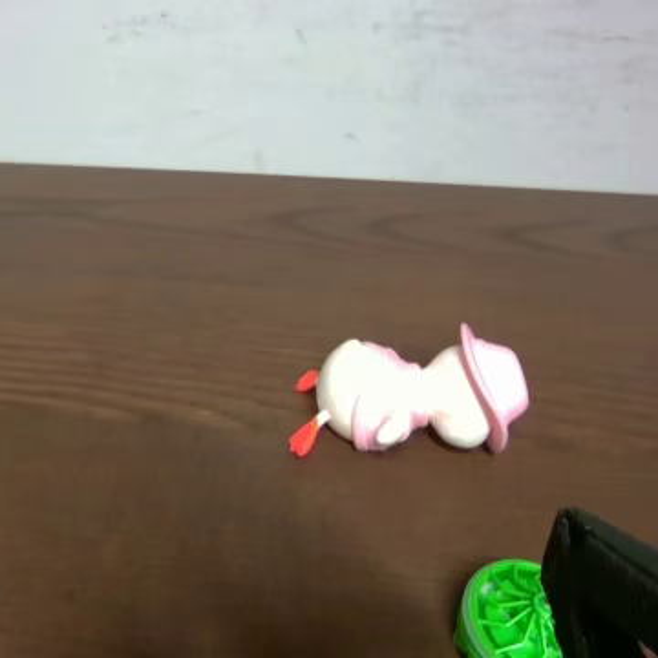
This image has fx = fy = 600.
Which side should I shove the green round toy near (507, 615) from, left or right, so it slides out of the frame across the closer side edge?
left

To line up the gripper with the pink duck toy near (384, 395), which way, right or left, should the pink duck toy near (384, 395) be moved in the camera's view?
left

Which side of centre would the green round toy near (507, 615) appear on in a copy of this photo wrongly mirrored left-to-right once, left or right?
left

